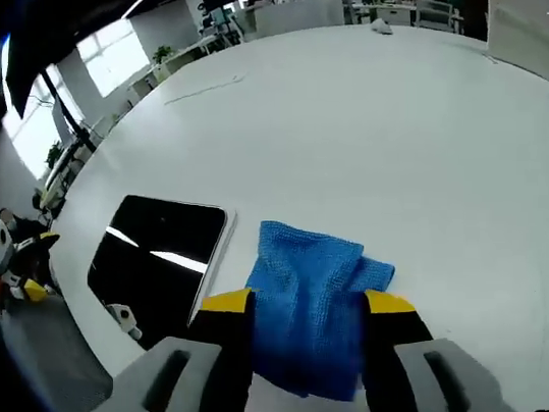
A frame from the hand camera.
(1) What's the z-distance of pixel 273,80 from the camera (meters)? A rough figure will do. Just the number.
Solution: 0.37
(2) Estimate depth: pixel 285,188. (Unit: meters) A rough figure will do. Just the number.
Solution: 0.20
(3) Camera-to-pixel 407,71 range (meters)? A rough figure will do. Just the number.
Solution: 0.28
(4) distance from camera to pixel 334,140 (meters)? A rough figure will do. Just the number.
Solution: 0.22
(5) Let me know the depth of pixel 362,105. (Unit: meters) A rough figure will do. Just the number.
Solution: 0.24
